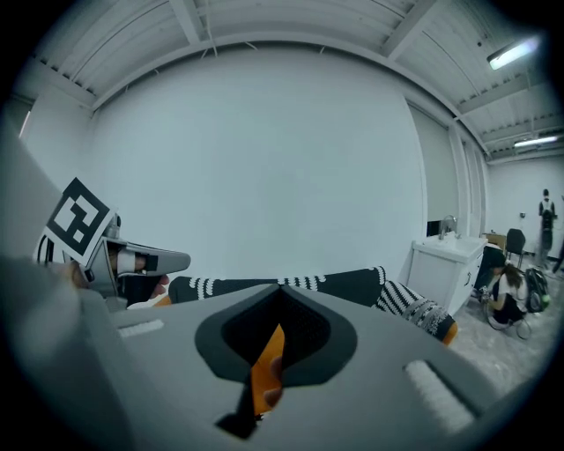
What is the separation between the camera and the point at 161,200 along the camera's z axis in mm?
755

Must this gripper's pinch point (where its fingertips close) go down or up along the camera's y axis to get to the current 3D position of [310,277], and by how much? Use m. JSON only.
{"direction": "down", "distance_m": 0.306}

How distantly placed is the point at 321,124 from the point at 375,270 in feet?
3.650

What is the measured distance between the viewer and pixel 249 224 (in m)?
0.804

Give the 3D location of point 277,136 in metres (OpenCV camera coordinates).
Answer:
(-0.032, -0.549, 0.775)

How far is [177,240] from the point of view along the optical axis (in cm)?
78.0

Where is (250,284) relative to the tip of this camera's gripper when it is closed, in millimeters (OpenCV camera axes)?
(-190, 336, 677)

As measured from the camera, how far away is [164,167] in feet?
2.431

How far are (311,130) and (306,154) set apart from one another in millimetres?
186

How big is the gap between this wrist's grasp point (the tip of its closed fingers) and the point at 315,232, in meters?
0.755

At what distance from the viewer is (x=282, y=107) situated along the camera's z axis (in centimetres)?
76.0

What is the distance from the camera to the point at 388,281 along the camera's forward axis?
31.24 inches

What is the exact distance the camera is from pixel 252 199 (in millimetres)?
796

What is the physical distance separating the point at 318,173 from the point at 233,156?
21.82 inches

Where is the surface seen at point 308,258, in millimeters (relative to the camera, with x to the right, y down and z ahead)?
(173, 235, 838)

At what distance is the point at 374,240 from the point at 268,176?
2.829 ft

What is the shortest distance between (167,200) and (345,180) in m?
1.228

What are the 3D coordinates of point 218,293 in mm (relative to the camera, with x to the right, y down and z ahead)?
(-404, 452, 739)

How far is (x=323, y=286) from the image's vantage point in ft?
2.547

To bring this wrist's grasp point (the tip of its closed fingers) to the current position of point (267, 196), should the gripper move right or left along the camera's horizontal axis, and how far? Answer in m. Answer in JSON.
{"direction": "left", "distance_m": 0.082}

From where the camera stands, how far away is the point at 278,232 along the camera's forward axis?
818mm

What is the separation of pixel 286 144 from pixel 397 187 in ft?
2.979
